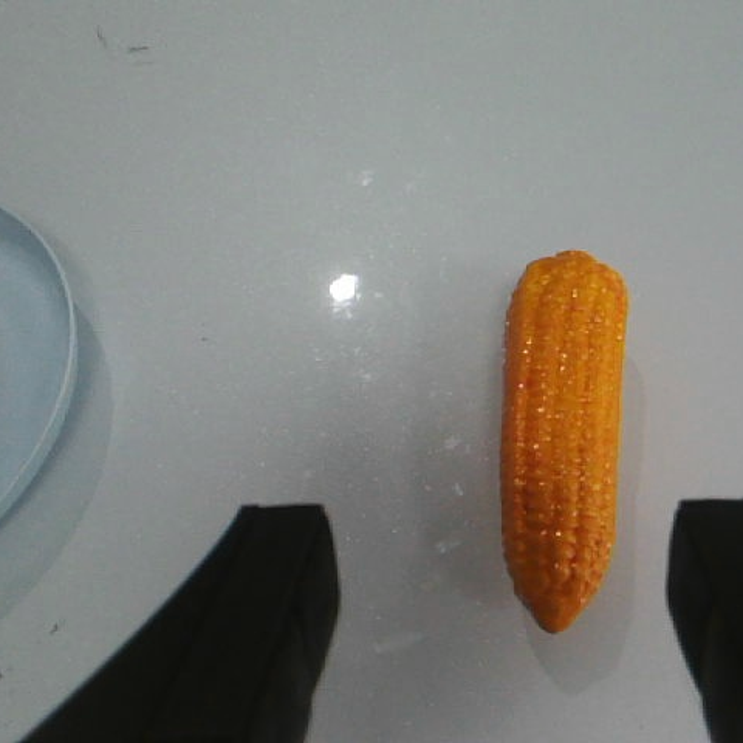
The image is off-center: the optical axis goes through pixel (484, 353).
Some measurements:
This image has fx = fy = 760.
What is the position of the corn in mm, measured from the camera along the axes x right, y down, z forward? (30, -13, 275)
